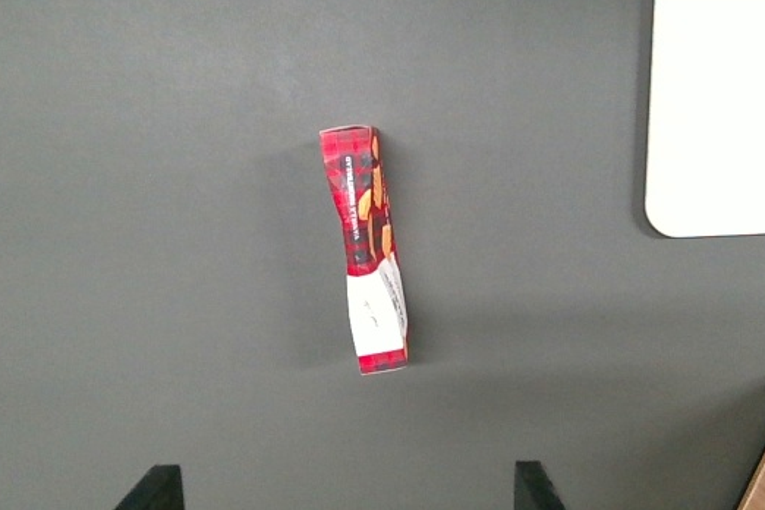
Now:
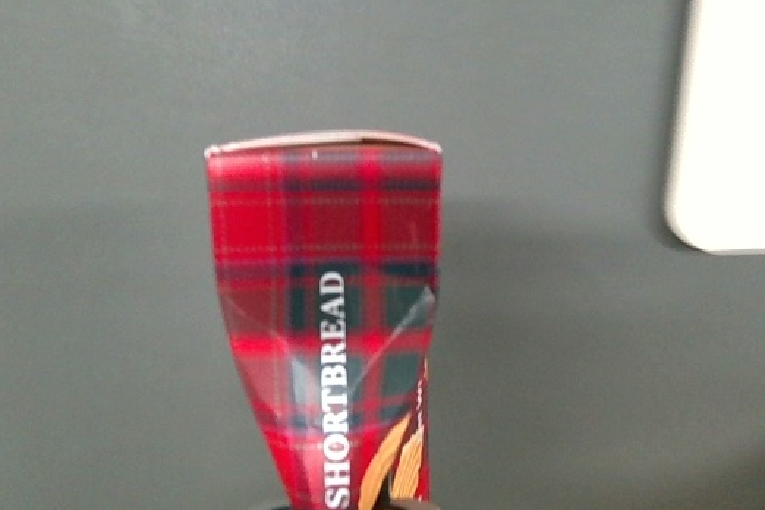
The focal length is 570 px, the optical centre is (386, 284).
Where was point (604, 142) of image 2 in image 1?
[595, 163]
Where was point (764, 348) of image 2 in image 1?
[731, 311]
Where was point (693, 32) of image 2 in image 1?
[653, 87]
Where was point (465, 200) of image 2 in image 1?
[499, 204]
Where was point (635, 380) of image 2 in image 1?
[631, 335]
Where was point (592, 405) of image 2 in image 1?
[600, 354]
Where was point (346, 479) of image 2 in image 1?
moved
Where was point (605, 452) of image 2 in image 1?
[613, 392]
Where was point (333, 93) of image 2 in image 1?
[410, 136]
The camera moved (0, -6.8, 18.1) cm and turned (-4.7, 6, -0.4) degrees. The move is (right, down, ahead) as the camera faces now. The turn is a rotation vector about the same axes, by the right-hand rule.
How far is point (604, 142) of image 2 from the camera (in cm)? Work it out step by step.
Same point in image 1: (595, 163)
Lens distortion: small
Without the rotation = (595, 163) rotated by (4.7, -6, 0.4) degrees = (534, 119)
Parallax in x = 534 - 604 = -70 px
Pixels from centre = 534 - 386 = 148 px
Depth = (focal length × move right - pixels from centre × move ahead) / parallax = (570 × 0 - 148 × 18.1) / (-70) = (0 - 2678.8) / (-70) = -2678.8 / (-70) = 38.3 cm
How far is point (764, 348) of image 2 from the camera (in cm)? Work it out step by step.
Same point in image 1: (731, 311)
Lens distortion: small
Without the rotation = (731, 311) rotated by (4.7, -6, 0.4) degrees = (654, 266)
Parallax in x = 654 - 764 = -110 px
Pixels from centre = 654 - 386 = 268 px
Depth = (focal length × move right - pixels from centre × move ahead) / parallax = (570 × 0 - 268 × 18.1) / (-110) = (0 - 4850.8) / (-110) = -4850.8 / (-110) = 44.1 cm
